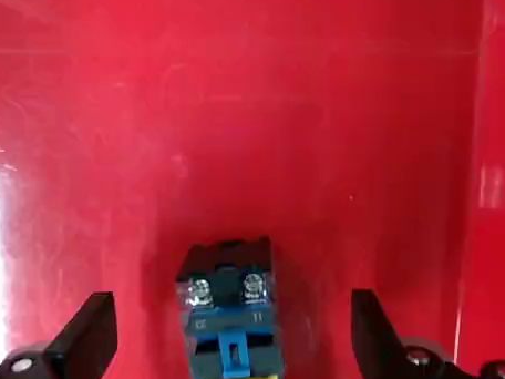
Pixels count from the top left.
<question>From the camera, how far is the red tray at [238, 45]?
(a) 10.9cm
(b) 15.6cm
(c) 22.4cm
(d) 7.6cm</question>
<answer>(b)</answer>
<question>to point at the red tray at [238, 45] how must the gripper move in left right and up down
(a) right: 0.1cm and up: 9.1cm
(b) right: 0.1cm and down: 9.1cm</question>
<answer>(a)</answer>
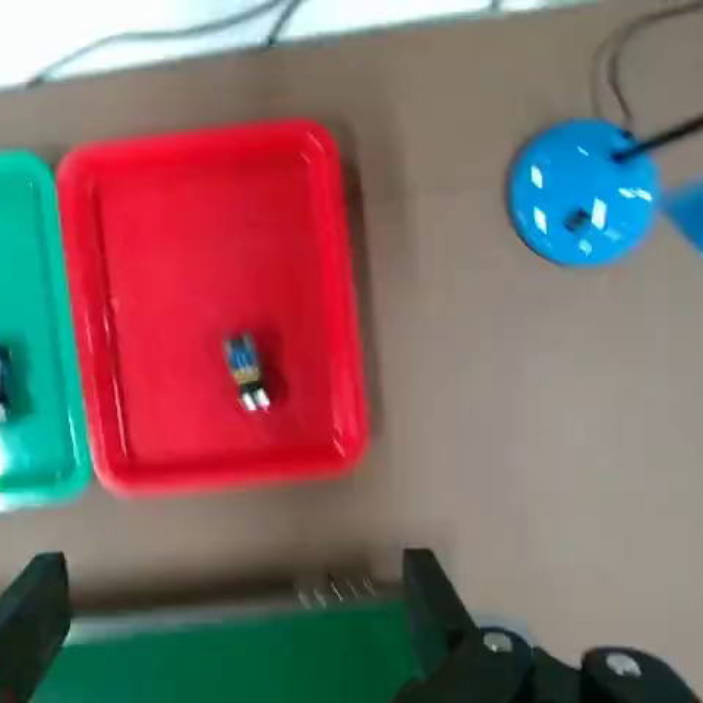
<question>From the camera, how far is the trays at [336, 292]?
(a) 37.2cm
(b) 53.3cm</question>
<answer>(b)</answer>
<question>to point at the trays at [336, 292] how must the gripper move in left right and up down
(a) right: 6.8cm and up: 6.8cm
(b) left: 6.8cm and up: 6.8cm
(c) right: 6.8cm and down: 6.8cm
(d) left: 6.8cm and down: 6.8cm</question>
<answer>(a)</answer>
